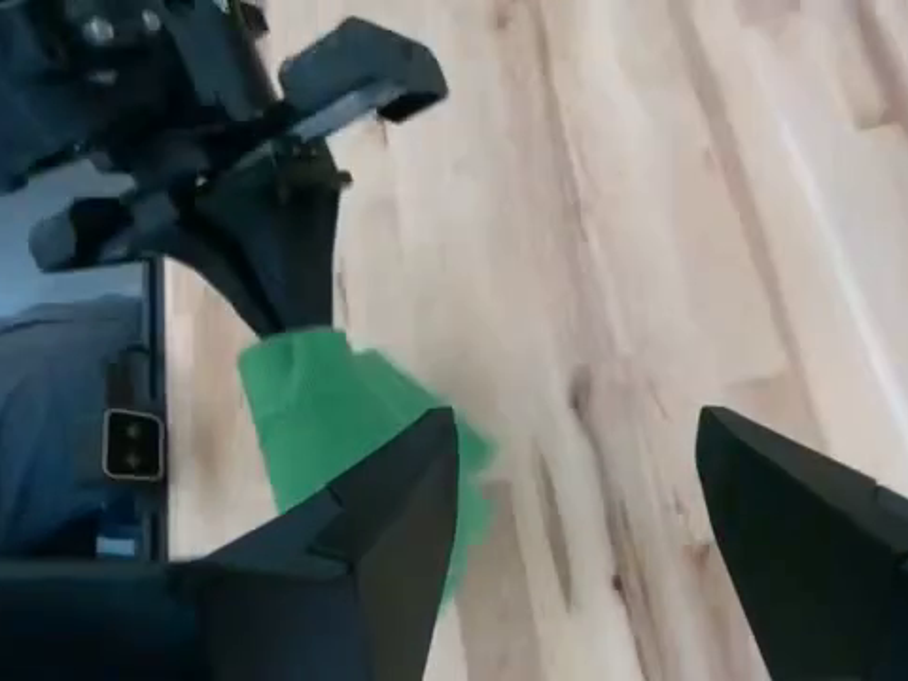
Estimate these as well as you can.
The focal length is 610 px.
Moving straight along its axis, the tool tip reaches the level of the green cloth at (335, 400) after 116 mm.
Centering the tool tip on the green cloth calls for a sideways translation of 84 mm to the left.
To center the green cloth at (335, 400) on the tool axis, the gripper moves 84 mm to the left and 50 mm down.
